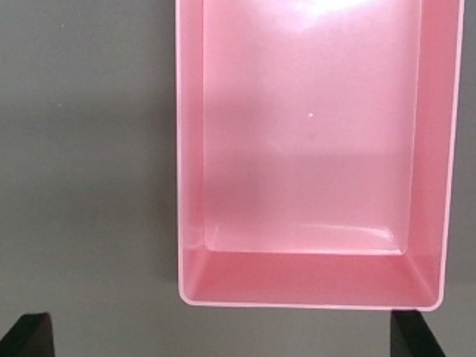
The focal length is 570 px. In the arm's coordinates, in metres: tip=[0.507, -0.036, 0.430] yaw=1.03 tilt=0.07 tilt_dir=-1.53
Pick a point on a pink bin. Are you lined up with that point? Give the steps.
Pink bin: at (320, 52)
Where the gripper would land: (268, 106)
Gap right in the image: about 0.053 m
Gap up in the image: about 0.055 m
Image right, in the arm's axes = (cos(yaw), sin(yaw)) = (cos(1.03), sin(1.03)) = (0.515, 0.857)
Image up, in the arm's axes = (-sin(yaw), cos(yaw)) = (-0.857, 0.515)
Move = gap right * image right + gap up * image up = 0.053 * (0.515, 0.857) + 0.055 * (-0.857, 0.515) = (-0.020, 0.074) m
Target = tip + move = (0.507, -0.036) + (-0.020, 0.074) = (0.487, 0.038) m
Length of the move = sqrt((-0.020)^2 + 0.074^2) = 0.077 m
Lined up (within 0.02 m)? 0.077 >= 0.02, so no
